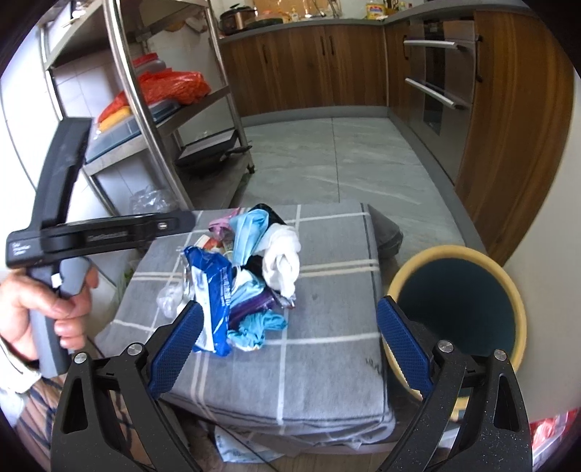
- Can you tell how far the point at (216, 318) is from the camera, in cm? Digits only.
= 26.8
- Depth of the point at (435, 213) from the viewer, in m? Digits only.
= 0.704
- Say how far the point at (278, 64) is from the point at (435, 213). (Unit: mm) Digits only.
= 1390
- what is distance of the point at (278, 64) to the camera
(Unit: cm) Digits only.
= 121.3
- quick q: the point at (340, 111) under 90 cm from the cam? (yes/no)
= no
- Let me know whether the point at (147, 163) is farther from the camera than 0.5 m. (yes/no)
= yes
